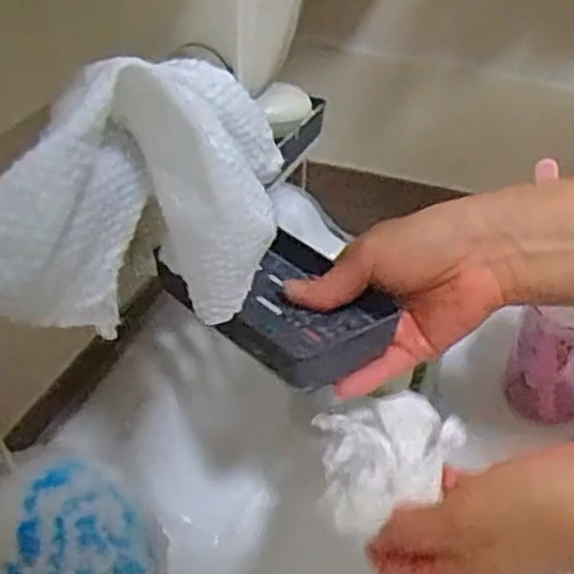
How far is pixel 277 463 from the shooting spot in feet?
1.618

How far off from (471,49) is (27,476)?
1.347 ft

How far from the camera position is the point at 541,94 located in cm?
53.8

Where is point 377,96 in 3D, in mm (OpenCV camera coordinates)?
(70, -146, 578)

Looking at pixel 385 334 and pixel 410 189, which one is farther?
pixel 410 189

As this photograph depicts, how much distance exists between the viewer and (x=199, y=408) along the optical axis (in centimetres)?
47.7

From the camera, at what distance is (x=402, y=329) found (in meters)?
0.396

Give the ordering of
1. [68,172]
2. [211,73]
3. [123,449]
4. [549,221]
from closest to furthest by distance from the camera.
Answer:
[68,172]
[211,73]
[549,221]
[123,449]

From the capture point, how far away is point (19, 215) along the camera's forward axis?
200 millimetres

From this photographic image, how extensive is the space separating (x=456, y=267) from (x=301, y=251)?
0.317 feet

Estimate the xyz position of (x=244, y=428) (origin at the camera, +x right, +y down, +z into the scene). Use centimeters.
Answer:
(-2.8, 9.5, 49.0)

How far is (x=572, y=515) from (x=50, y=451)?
238 millimetres

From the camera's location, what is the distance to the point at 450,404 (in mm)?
536

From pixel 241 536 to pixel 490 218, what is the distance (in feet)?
0.814

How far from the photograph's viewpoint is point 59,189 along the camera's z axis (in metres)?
0.204

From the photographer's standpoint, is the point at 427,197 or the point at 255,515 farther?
the point at 427,197

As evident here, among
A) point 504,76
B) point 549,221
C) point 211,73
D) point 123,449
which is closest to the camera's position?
point 211,73

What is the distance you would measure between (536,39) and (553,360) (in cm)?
22.8

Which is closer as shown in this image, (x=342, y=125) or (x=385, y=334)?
(x=385, y=334)

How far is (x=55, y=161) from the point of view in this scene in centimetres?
20.1

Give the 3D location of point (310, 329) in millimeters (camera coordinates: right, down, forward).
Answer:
(13, 23, 397)

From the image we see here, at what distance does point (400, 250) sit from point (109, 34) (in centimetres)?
17.6

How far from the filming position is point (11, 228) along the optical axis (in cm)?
19.9
